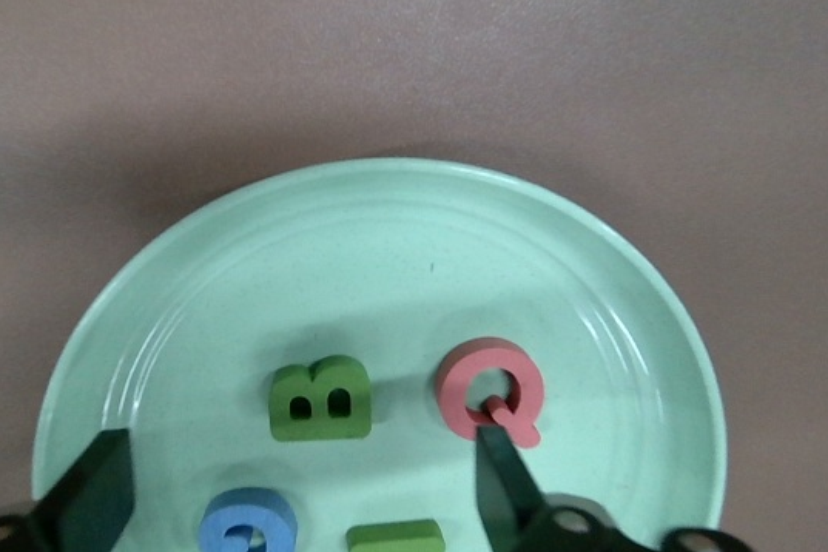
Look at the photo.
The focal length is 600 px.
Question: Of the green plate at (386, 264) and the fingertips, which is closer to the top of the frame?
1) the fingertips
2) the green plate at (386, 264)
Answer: 2)

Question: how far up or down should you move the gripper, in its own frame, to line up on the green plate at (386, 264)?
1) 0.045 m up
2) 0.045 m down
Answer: 1)

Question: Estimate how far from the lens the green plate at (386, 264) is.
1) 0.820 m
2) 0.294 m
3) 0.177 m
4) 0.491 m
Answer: 3)

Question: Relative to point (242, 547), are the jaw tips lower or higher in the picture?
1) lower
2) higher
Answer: 2)

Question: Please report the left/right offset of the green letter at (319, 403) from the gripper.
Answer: 0.004 m to the right

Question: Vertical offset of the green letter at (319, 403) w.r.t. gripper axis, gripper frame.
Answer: 0.004 m up

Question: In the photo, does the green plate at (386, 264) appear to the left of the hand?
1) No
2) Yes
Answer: 1)

